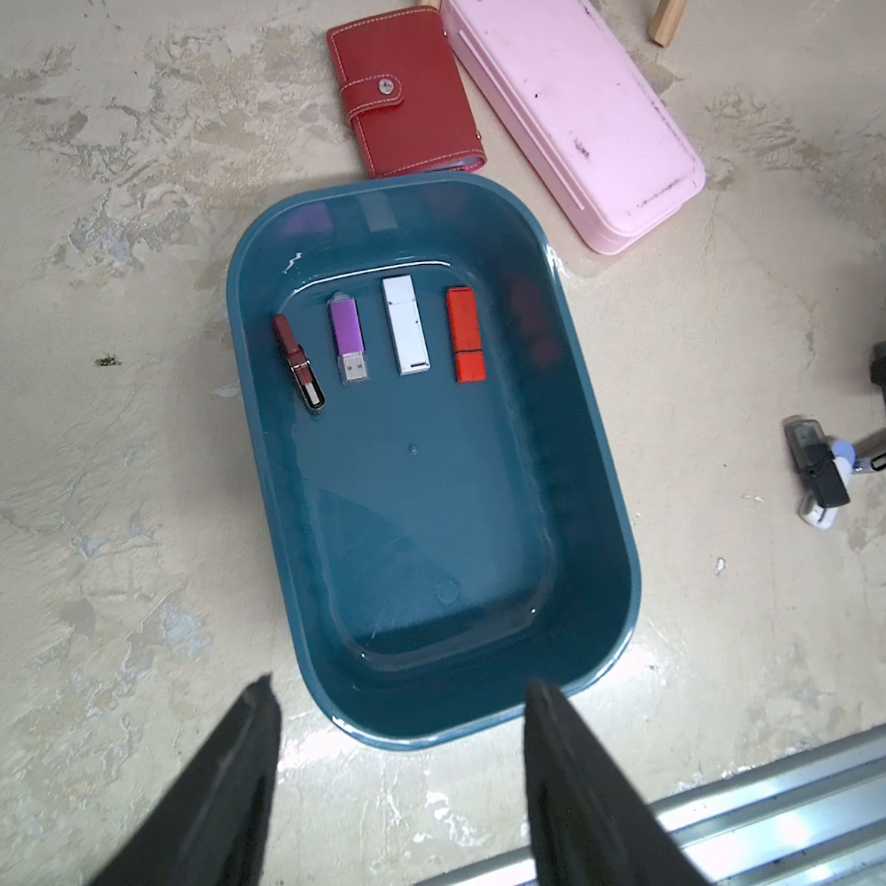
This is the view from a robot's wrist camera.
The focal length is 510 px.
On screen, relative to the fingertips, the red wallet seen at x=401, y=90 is higher.
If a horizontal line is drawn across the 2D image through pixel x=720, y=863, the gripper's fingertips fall above it.
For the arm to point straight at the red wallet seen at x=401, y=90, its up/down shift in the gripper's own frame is 5 in up.
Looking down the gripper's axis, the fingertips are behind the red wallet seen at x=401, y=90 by 12 in.
